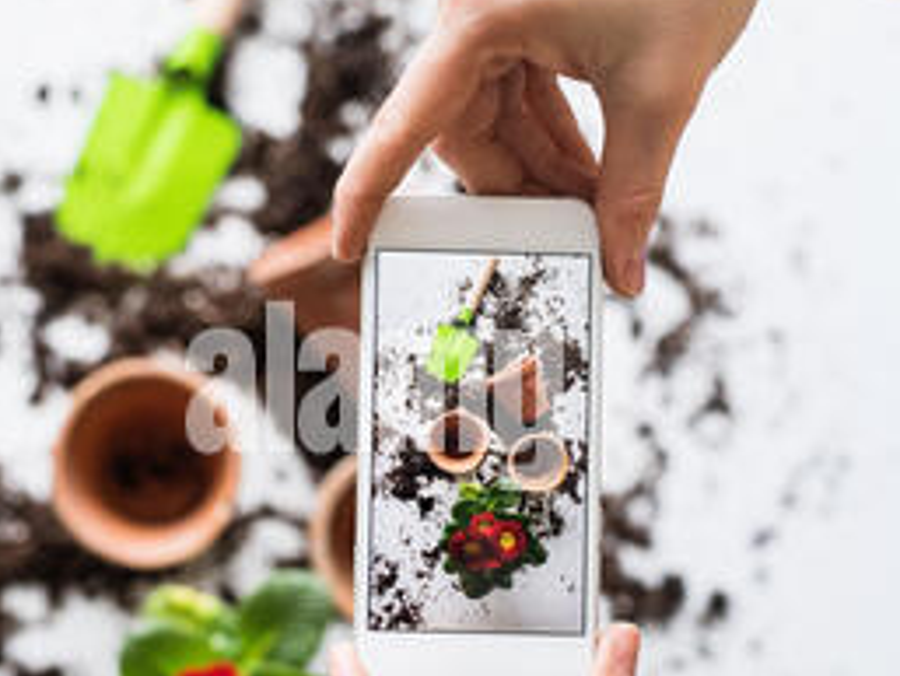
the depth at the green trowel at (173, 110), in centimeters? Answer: 81.9
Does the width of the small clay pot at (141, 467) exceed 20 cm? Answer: No
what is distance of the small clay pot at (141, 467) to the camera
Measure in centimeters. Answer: 80.8
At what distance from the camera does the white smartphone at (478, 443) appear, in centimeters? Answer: 69.6
